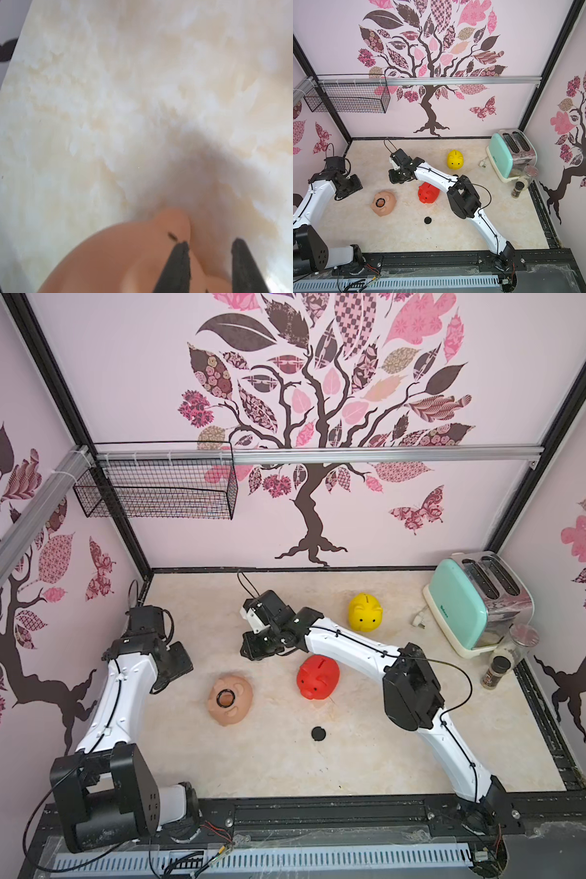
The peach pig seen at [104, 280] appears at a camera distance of 15cm.
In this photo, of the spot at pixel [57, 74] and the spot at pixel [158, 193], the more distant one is the spot at pixel [57, 74].
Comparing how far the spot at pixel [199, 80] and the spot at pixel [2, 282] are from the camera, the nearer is the spot at pixel [199, 80].
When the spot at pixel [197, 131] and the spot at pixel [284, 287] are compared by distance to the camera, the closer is the spot at pixel [284, 287].
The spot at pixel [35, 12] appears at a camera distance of 35cm.
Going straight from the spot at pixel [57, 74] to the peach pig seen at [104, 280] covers 23cm.
